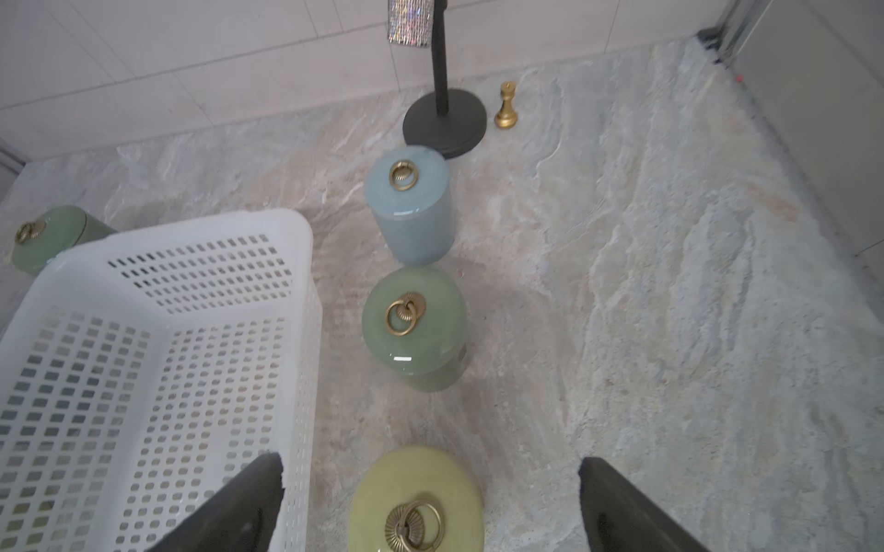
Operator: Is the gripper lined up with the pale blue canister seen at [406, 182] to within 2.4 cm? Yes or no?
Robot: no
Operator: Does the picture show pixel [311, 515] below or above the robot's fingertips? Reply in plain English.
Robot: Pixel [311, 515] appears below the robot's fingertips in the picture.
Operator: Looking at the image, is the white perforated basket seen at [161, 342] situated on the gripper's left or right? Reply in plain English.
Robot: Relative to the end effector, the white perforated basket seen at [161, 342] falls on the left.
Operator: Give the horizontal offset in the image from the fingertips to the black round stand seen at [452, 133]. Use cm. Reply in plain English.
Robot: The sideways correction needed to align the end effector with the black round stand seen at [452, 133] is 2.6 cm to the right.
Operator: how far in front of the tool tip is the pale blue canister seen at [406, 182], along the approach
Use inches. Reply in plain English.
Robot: The axial distance from the jaws to the pale blue canister seen at [406, 182] is 8.7 in.
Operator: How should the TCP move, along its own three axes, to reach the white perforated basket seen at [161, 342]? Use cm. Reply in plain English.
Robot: Measured from the fingertips in the end effector's frame, the white perforated basket seen at [161, 342] lies 30.8 cm to the left, 11.9 cm down and 22.5 cm forward.
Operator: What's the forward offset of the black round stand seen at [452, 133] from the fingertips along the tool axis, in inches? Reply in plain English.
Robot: The approach depth from the fingertips to the black round stand seen at [452, 133] is about 15.1 in.
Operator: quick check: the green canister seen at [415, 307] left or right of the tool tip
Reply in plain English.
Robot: To grasp the green canister seen at [415, 307], the jaws have to slide left.
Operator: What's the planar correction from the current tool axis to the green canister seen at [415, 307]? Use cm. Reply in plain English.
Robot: To center the green canister seen at [415, 307] on the tool axis, the gripper moves 1.1 cm to the left and 2.0 cm down.
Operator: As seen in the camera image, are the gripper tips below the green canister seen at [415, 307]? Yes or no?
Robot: Yes.
